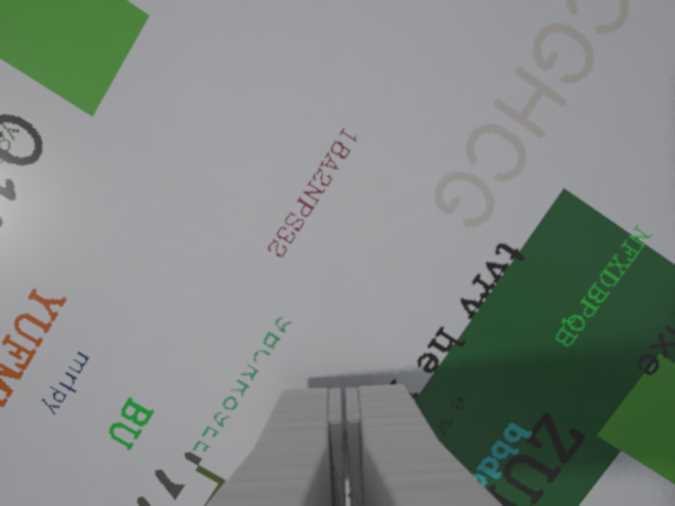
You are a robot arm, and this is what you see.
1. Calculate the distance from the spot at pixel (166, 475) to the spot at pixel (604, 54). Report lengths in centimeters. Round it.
around 12 centimeters
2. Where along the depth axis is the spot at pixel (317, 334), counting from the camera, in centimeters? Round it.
around 10 centimeters
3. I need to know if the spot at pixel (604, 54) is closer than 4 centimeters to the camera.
no
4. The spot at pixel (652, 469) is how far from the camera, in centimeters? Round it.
around 11 centimeters
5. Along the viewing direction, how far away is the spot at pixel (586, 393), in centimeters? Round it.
around 10 centimeters
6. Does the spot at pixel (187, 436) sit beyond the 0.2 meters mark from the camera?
no
